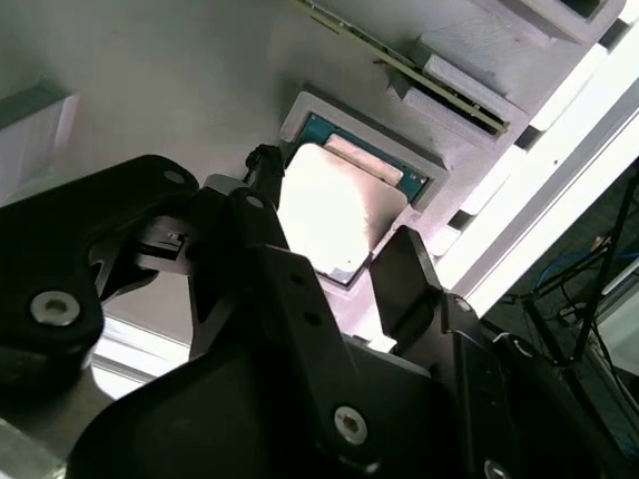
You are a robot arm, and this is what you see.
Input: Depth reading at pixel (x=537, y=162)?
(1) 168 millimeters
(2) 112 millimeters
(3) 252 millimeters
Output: (1) 168 millimeters
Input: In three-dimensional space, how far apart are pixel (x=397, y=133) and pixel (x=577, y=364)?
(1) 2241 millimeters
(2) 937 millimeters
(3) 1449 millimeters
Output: (2) 937 millimeters
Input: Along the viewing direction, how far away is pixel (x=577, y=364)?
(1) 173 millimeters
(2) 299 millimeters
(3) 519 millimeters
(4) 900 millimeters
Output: (4) 900 millimeters
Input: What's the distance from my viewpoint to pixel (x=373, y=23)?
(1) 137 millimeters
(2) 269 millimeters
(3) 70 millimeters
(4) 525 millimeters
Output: (1) 137 millimeters
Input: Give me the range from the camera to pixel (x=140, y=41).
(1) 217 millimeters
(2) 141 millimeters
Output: (2) 141 millimeters
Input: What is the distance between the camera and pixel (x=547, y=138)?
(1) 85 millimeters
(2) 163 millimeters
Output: (2) 163 millimeters
